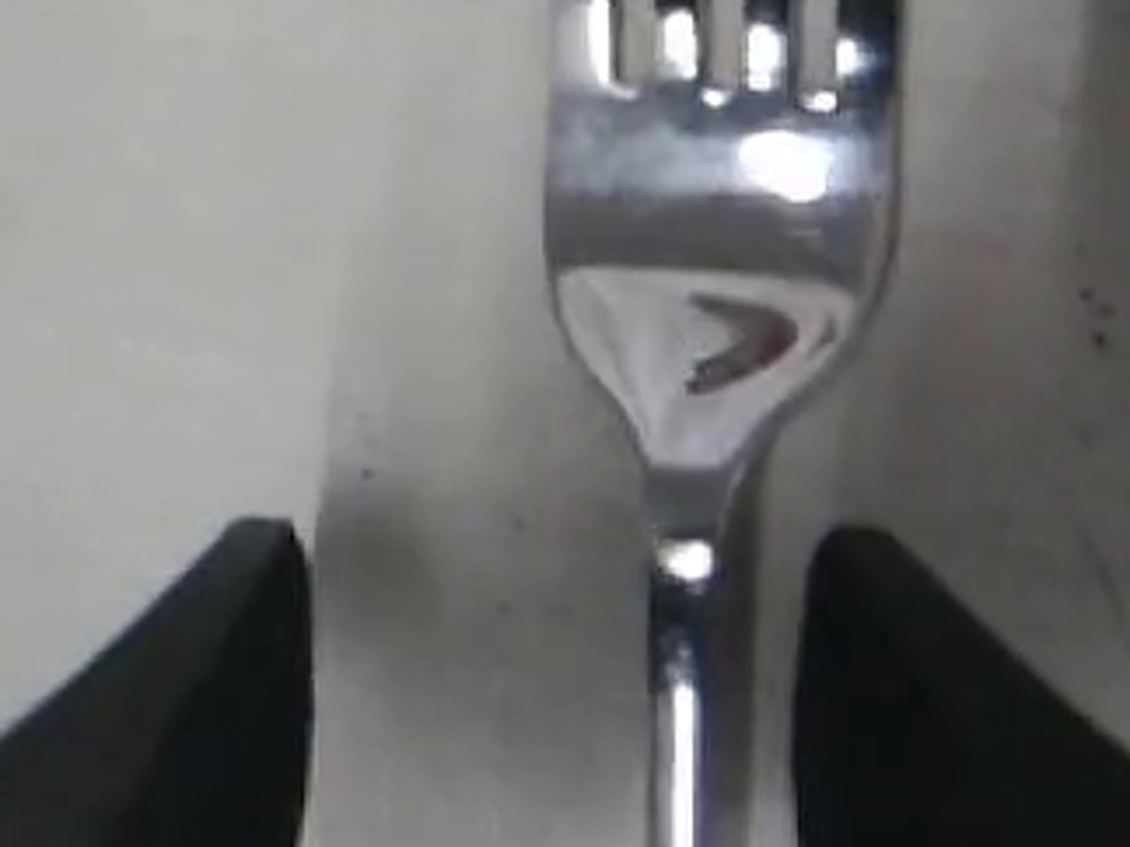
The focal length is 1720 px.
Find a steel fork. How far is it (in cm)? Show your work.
Pixel: (718, 208)
Edges: (553, 285), (879, 287)
Span in the image = √((879 − 553)² + (287 − 285)²) = 326 px
Physical span ≈ 2.4 cm
Distance from the camera = focal length × physical span / span in the image = 1720 × 2.4 / 326 = 12.7 cm
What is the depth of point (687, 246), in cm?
12.6
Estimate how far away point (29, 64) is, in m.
0.138
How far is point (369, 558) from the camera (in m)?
0.134
